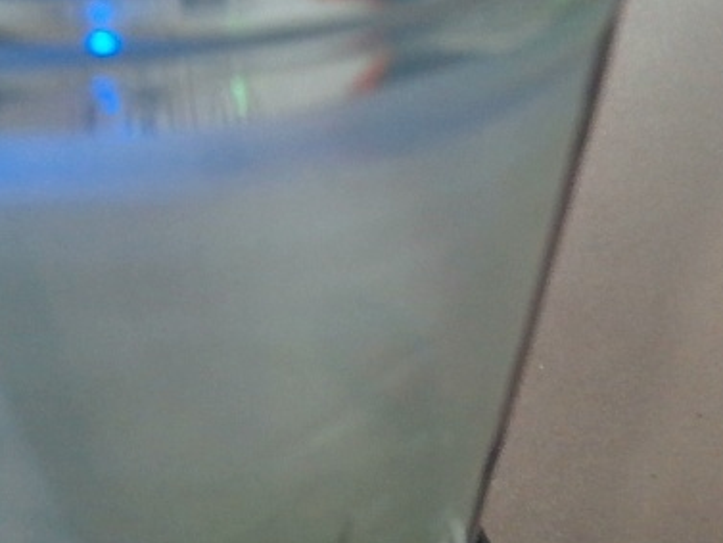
Say how far pixel [62, 469] is from pixel [250, 45]. (in inches) Answer in JSON.
Answer:
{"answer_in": 6.1}
So how far is pixel [10, 332] from pixel [43, 367], in inches? Answer in JSON.
Answer:
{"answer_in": 0.5}
Which is nearer to us in this shot, pixel [716, 190] or pixel [10, 332]? Answer in JSON.
Answer:
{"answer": "pixel [10, 332]"}
Identify the one closer to the camera: pixel [43, 367] or pixel [488, 131]. Answer in JSON.
Answer:
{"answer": "pixel [43, 367]"}
Camera distance of pixel [250, 45], in inches? Answer in JSON.
Answer:
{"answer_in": 9.5}
distance camera pixel [359, 413]
(in inches) Answer in JSON.
Answer:
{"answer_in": 7.2}
how far is pixel [359, 413] from pixel [716, 190] in real life
(in inches) Answer in JSON.
Answer:
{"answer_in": 10.0}
